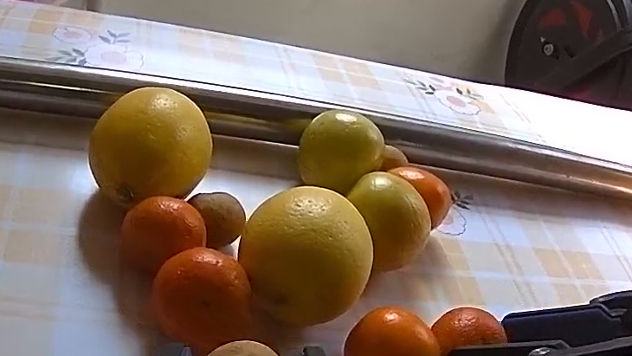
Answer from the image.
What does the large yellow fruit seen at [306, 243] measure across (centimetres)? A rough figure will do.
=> 5 centimetres
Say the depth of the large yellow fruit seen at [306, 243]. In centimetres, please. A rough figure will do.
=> 25 centimetres
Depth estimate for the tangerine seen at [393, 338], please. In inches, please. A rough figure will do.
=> 10 inches
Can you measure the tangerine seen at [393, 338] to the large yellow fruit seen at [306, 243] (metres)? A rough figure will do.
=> 0.05 metres
